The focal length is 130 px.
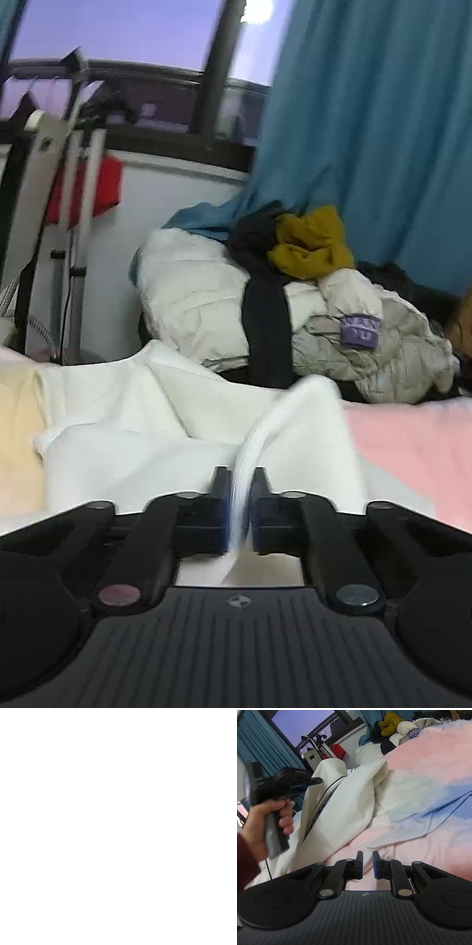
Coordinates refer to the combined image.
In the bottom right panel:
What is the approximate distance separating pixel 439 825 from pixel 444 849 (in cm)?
5.1

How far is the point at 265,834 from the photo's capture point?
0.193m

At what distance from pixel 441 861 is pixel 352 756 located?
5.526ft

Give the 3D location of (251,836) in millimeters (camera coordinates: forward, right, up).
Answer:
(178, -174, -16)

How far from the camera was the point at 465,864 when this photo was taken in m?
0.132

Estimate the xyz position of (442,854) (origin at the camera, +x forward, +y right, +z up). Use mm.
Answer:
(166, 130, -42)

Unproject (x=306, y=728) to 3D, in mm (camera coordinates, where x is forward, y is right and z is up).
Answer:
(1517, -761, 1450)

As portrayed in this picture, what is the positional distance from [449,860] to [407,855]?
69 millimetres

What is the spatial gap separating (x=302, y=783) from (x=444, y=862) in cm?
29.4

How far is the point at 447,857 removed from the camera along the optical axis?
0.158 meters

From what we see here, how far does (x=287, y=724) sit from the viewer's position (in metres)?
1.467

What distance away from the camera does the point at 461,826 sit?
171 mm

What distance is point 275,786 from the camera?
0.204 m

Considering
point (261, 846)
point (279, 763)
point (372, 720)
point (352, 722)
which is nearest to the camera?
point (261, 846)

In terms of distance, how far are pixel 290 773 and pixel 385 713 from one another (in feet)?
4.716

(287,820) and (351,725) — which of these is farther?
(351,725)

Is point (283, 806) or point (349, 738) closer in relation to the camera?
point (283, 806)

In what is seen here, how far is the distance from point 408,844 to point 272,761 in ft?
7.593

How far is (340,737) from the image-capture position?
1.542 meters

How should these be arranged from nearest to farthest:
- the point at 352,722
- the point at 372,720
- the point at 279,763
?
the point at 372,720 < the point at 352,722 < the point at 279,763

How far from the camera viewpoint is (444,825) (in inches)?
7.71

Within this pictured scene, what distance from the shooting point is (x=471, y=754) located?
238 mm

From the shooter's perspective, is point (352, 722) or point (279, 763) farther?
point (279, 763)
